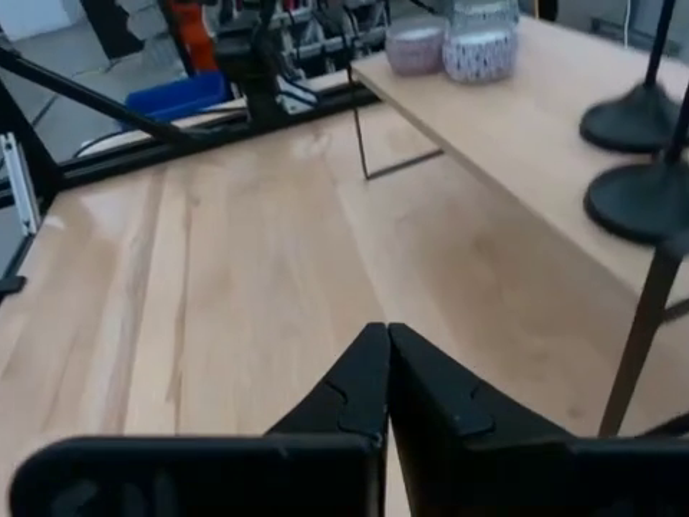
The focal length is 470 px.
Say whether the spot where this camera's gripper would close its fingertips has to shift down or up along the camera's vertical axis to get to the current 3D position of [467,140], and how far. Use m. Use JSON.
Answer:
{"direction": "up", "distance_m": 0.103}

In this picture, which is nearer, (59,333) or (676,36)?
(59,333)

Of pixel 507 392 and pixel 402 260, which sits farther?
pixel 402 260

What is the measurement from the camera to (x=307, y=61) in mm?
2214

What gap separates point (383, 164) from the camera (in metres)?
0.61

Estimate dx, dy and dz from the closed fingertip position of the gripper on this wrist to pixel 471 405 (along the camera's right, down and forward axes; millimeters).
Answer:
(9, 2, -43)

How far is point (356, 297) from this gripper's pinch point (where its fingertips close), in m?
0.33

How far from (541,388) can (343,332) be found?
0.16m

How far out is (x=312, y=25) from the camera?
7.123ft

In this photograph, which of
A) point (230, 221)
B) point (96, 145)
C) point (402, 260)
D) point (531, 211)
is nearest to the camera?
point (531, 211)

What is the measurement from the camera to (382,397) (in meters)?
0.07

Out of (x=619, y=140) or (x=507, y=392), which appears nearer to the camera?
(x=619, y=140)

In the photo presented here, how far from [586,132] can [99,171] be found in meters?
0.70

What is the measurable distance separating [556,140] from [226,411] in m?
0.32

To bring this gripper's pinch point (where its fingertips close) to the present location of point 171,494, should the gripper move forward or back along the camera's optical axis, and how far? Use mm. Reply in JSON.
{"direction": "back", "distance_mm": 74}

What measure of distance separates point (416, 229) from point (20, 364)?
427 mm

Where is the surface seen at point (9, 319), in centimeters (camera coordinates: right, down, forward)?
(-37.9, 6.9, 51.4)

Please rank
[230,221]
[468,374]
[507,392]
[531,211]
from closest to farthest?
[468,374], [531,211], [507,392], [230,221]

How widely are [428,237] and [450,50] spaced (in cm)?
17.9

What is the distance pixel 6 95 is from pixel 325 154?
17.97 inches

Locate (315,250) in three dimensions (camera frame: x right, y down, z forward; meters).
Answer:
(-0.032, -0.008, 0.503)

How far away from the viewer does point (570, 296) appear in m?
0.39

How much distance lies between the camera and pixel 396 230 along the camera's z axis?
1.647 feet

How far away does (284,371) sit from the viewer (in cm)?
38.9

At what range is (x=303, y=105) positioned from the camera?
0.75 meters

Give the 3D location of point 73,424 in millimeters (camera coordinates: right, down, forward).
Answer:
(-230, 141, 388)

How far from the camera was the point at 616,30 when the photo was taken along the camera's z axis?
2.88 metres
